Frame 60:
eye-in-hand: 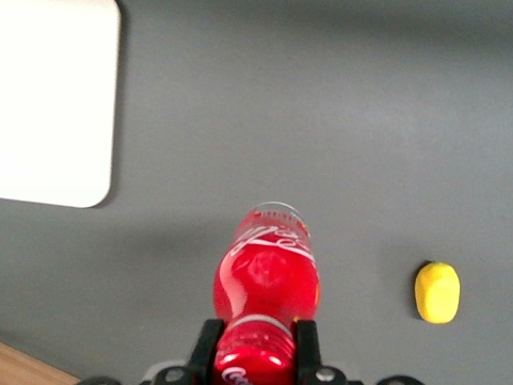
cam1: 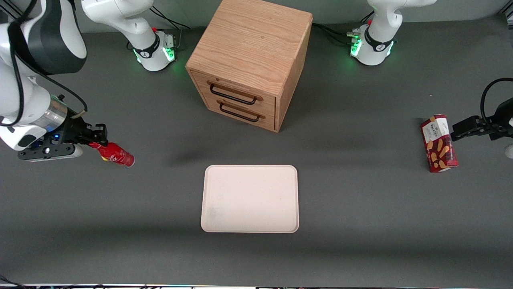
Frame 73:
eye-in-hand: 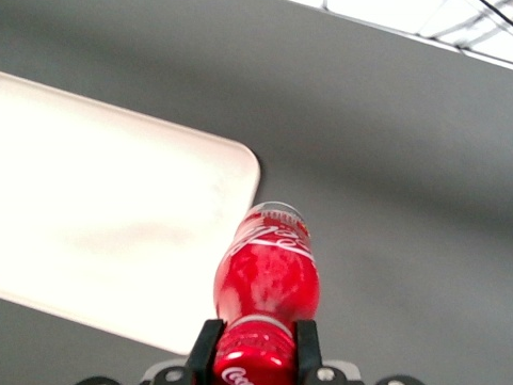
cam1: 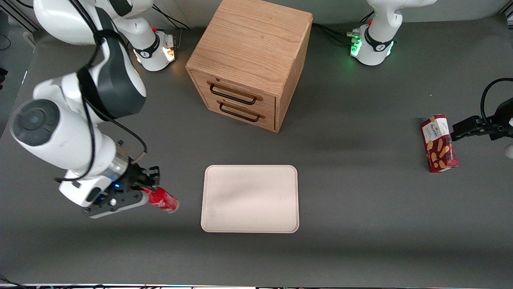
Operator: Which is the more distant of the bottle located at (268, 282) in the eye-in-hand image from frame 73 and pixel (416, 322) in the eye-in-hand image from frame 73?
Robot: Pixel (416, 322) in the eye-in-hand image from frame 73.
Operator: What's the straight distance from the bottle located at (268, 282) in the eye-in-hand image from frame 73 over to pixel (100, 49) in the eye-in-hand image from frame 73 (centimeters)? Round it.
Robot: 47 centimetres.
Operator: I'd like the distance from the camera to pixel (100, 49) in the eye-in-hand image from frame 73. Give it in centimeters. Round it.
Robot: 53 centimetres.
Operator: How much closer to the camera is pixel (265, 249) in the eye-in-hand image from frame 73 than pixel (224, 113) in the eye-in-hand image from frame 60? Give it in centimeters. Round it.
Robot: 35 centimetres.
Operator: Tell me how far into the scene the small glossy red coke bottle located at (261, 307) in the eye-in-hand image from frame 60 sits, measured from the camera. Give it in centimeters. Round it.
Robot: 14 centimetres.
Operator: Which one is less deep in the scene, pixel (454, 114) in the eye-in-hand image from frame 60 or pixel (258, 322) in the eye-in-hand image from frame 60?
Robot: Pixel (258, 322) in the eye-in-hand image from frame 60.
